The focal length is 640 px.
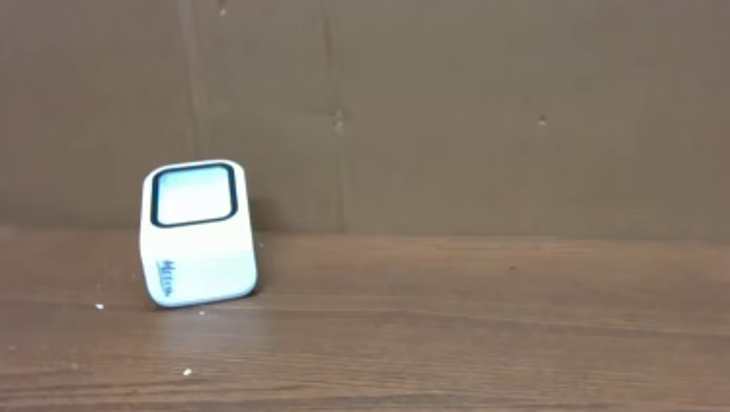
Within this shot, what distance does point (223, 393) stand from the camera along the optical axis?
41.6 cm

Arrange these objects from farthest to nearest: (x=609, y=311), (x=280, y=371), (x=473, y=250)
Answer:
(x=473, y=250) → (x=609, y=311) → (x=280, y=371)

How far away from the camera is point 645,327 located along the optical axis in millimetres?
451

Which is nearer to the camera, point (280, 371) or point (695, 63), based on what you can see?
point (280, 371)

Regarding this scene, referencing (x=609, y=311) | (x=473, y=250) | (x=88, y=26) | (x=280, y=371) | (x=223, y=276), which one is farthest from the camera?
(x=88, y=26)

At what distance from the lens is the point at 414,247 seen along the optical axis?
0.611 metres

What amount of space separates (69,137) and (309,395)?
0.444 m

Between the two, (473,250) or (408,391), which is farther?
(473,250)

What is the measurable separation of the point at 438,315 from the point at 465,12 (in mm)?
263

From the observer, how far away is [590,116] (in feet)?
1.850

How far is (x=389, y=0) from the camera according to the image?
0.570 meters

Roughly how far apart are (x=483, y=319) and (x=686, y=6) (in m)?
0.306

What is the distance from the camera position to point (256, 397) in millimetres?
411

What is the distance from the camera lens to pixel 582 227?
601mm

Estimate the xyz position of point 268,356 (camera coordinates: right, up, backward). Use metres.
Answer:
(-0.069, -0.109, -0.455)

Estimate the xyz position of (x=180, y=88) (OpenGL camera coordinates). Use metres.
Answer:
(-0.180, 0.114, -0.647)

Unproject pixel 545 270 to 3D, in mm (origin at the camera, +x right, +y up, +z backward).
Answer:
(160, -57, -547)

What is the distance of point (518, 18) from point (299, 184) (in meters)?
0.263

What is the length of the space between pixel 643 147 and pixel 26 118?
0.627 m

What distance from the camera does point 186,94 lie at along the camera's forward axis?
64.7 centimetres

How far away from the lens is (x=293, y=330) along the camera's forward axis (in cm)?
48.4

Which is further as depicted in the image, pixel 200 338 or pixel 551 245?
pixel 551 245

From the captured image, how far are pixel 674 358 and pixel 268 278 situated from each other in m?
0.338
